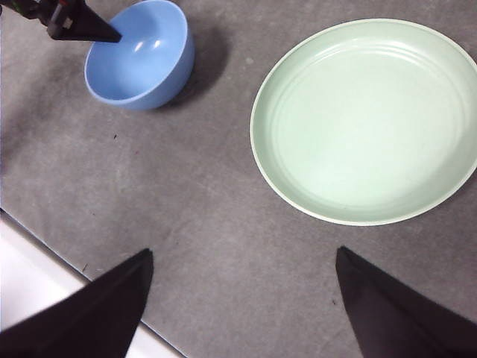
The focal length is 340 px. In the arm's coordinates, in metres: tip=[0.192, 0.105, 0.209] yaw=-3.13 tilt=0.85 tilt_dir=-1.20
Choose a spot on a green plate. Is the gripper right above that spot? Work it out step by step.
Green plate: pixel (363, 126)
Where the gripper would land: (325, 295)
Gap right in the picture ≈ 0.050 m
Gap up in the picture ≈ 0.149 m
Picture right, in the arm's axes = (cos(yaw), sin(yaw)) = (cos(-3.13), sin(-3.13)) = (-1.000, -0.012)
Picture up, in the arm's axes = (-sin(yaw), cos(yaw)) = (0.012, -1.000)
Move = gap right × picture right + gap up × picture up = 0.050 × (-1.000, -0.012) + 0.149 × (0.012, -1.000) = (-0.048, -0.150) m
Goal = tip + move = (0.192, 0.105) + (-0.048, -0.150) = (0.144, -0.045) m
Distance to move = √((-0.048)² + (-0.150)²) = 0.157 m
Lined up (within 0.02 m)? 0.157 ≥ 0.02, so no
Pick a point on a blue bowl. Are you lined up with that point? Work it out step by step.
Blue bowl: pixel (138, 72)
Where the gripper would land: (325, 295)
Gap right in the picture ≈ -0.203 m
Gap up in the picture ≈ 0.265 m
Picture right, in the arm's axes = (cos(yaw), sin(yaw)) = (cos(-3.13), sin(-3.13)) = (-1.000, -0.012)
Picture up, in the arm's axes = (-sin(yaw), cos(yaw)) = (0.012, -1.000)
Move = gap right × picture right + gap up × picture up = -0.203 × (-1.000, -0.012) + 0.265 × (0.012, -1.000) = (0.206, -0.263) m
Goal = tip + move = (0.192, 0.105) + (0.206, -0.263) = (0.398, -0.158) m
Distance to move = √(0.206² + (-0.263)²) = 0.334 m
Lined up (within 0.02 m)? 0.334 ≥ 0.02, so no
